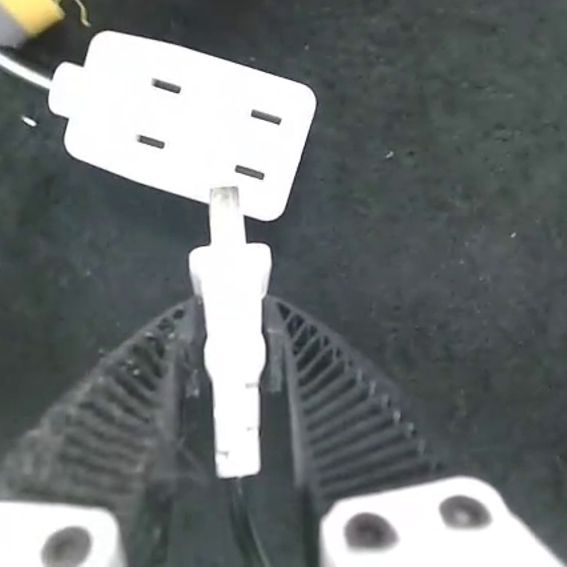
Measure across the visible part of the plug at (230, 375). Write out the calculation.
Actual size ≈ 5.7 cm
Endpoints: (230, 192), (230, 477)
Apparent size = 477 - 192 = 285 px
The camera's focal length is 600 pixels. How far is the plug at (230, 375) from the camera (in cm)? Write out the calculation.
Depth = focal length * actual size / apparent size = 600 * 5.7 / 285 = 12.0 cm
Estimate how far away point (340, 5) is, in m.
0.140
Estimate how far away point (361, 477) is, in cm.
8.3
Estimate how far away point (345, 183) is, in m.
0.145
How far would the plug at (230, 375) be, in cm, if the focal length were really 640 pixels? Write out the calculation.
Depth = focal length * actual size / apparent size = 640 * 5.7 / 285 = 12.8 cm
